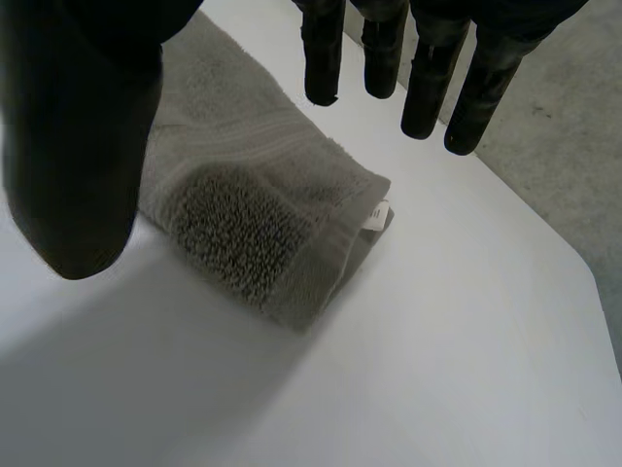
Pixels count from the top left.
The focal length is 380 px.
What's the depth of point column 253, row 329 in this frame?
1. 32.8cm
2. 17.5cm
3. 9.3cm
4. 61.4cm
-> 2. 17.5cm
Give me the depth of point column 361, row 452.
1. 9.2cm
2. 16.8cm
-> 2. 16.8cm
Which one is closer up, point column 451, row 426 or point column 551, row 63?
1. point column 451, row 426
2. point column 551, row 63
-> 1. point column 451, row 426
